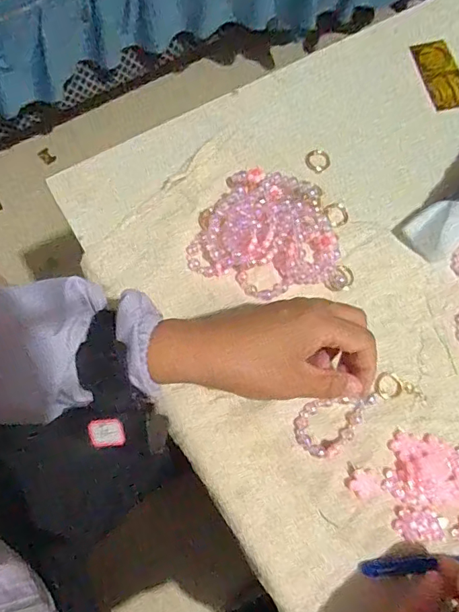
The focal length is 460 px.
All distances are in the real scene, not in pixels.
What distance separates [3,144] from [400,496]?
1.05 m

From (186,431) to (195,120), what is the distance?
0.974 ft

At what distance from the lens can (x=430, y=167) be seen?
1.585 ft

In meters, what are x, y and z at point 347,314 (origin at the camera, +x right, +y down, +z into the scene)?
(0.083, 0.009, 0.337)

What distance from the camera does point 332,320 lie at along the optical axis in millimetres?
316

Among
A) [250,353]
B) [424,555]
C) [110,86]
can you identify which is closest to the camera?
[250,353]

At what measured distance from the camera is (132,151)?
1.509 feet

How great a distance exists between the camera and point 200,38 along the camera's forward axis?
1040mm

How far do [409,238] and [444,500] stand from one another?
0.23m

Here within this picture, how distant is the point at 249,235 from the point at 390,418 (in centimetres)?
19.3

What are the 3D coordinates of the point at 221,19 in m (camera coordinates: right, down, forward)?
(-0.021, -0.560, 1.015)

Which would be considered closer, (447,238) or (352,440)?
(352,440)

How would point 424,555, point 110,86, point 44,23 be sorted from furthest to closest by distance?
point 110,86 > point 44,23 > point 424,555

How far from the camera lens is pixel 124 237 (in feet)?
1.39

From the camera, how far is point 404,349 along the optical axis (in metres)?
0.41

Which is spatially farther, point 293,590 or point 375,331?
point 375,331

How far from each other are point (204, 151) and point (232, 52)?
0.75 m

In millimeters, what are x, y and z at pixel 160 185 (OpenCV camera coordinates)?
(-66, -108, 445)

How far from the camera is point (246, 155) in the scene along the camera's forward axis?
18.22 inches

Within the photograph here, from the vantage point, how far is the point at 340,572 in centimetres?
33.1

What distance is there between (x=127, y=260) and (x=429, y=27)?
15.83 inches

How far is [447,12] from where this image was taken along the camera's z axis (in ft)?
1.81

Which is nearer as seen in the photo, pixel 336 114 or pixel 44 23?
pixel 336 114
